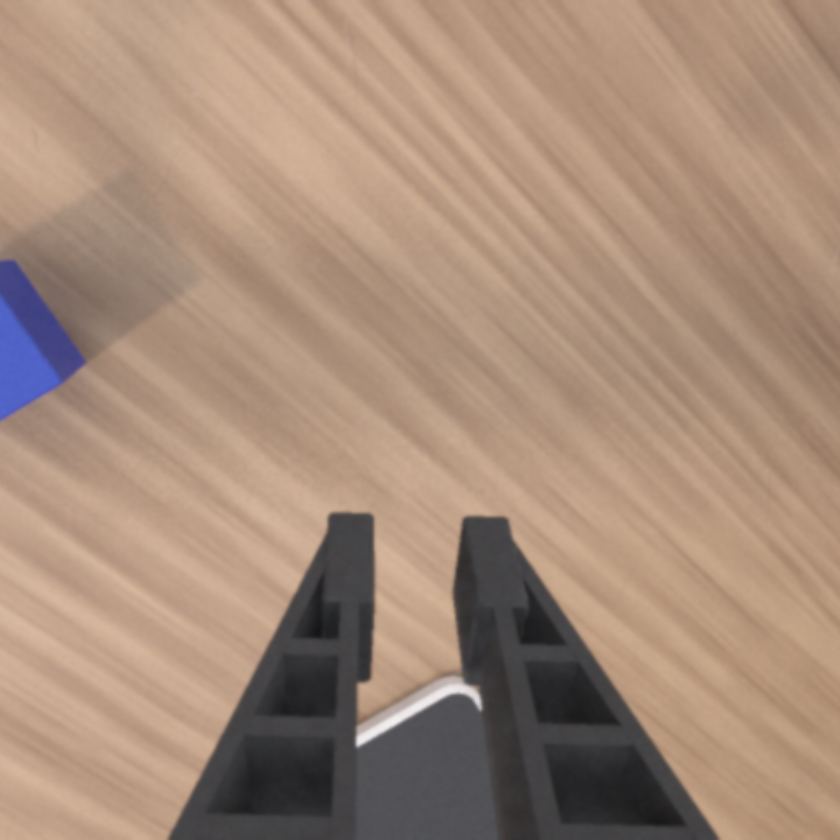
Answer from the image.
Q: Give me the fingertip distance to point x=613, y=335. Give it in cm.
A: Close to 15.2 cm.
